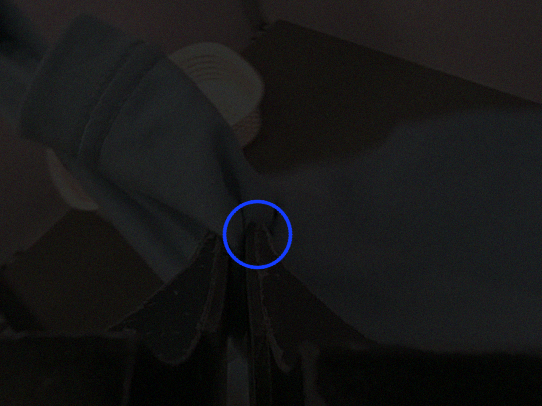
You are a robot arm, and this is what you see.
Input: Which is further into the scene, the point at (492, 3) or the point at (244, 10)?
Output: the point at (244, 10)
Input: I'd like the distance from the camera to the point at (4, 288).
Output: around 0.839 m
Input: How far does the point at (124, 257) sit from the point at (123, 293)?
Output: around 0.062 m
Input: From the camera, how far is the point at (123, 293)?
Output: around 0.775 m
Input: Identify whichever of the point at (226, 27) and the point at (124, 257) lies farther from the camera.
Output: the point at (226, 27)
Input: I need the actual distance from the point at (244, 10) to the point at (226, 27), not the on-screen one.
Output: around 0.055 m
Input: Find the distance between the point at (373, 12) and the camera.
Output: around 0.876 m
